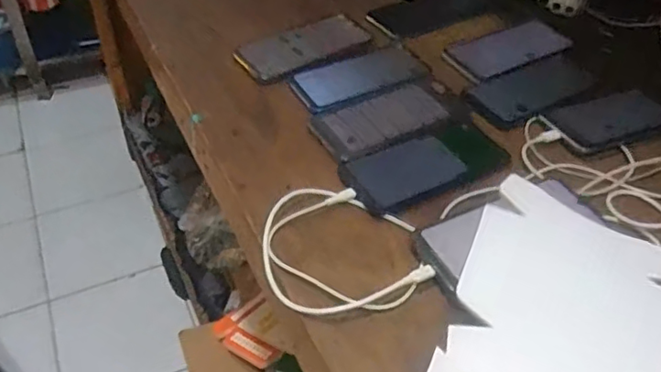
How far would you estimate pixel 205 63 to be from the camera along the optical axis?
681mm

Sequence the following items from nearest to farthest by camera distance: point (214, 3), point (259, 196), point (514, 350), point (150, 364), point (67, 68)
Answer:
1. point (514, 350)
2. point (259, 196)
3. point (214, 3)
4. point (150, 364)
5. point (67, 68)

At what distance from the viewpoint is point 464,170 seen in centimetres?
57.4

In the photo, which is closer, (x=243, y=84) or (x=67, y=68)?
(x=243, y=84)

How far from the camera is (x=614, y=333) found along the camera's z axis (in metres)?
0.45

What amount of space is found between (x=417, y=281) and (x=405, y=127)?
198 mm

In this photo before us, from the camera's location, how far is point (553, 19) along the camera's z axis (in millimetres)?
770

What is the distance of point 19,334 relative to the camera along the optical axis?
1312 mm

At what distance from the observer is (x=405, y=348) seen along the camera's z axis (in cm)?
44.5

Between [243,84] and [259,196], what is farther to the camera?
[243,84]

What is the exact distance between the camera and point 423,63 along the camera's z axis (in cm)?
70.4

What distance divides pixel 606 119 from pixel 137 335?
1.11 metres

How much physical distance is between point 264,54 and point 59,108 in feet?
4.33

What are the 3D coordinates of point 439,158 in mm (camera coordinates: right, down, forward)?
(108, -27, 584)

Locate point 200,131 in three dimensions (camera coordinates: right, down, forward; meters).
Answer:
(-0.138, -0.058, 0.623)

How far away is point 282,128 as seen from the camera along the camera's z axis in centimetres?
61.5

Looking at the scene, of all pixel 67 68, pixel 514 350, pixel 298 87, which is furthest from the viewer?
pixel 67 68

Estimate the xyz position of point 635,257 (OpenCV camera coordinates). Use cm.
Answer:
(25.7, 6.1, 49.8)

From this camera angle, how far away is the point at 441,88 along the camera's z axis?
670mm

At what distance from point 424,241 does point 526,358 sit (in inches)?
4.93

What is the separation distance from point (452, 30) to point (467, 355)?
46.9cm

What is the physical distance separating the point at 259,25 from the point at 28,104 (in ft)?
4.24

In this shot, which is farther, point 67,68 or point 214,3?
point 67,68
